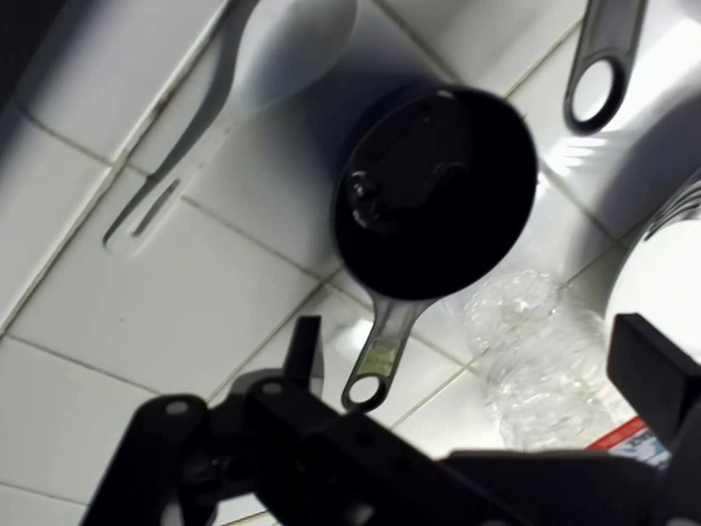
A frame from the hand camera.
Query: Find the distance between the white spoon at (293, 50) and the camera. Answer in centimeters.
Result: 19.7 centimeters
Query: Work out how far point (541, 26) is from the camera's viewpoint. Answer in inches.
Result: 8.3 inches
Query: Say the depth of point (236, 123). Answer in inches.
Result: 8.3 inches
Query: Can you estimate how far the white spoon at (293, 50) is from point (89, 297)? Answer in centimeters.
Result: 14.8 centimeters
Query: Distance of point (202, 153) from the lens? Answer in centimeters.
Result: 21.6 centimeters
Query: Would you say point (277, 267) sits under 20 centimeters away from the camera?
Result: no
